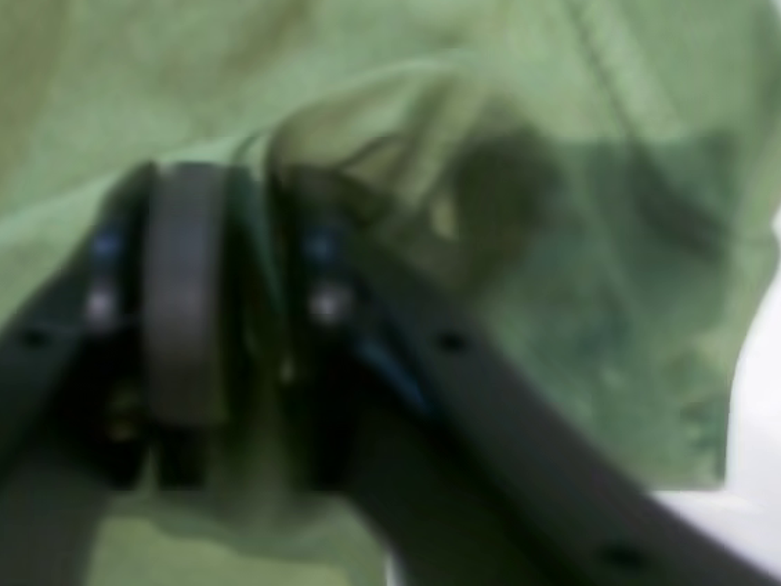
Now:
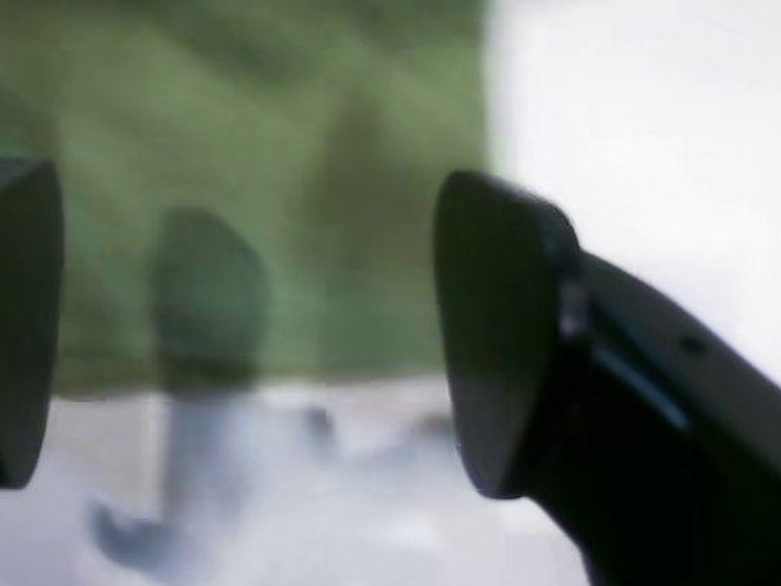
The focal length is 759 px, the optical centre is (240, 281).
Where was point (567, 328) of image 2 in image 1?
on the gripper
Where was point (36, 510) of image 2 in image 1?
out of view
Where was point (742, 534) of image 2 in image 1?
on the gripper
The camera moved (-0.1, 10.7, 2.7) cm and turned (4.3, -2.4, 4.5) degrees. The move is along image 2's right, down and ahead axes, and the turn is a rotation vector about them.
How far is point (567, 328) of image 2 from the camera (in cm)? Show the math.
Match in image 1: it moves with the camera, so can't triangulate
Depth ≈ 7.4 cm
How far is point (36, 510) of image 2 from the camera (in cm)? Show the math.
Match in image 1: out of view, so can't triangulate
Depth ≈ 18.9 cm
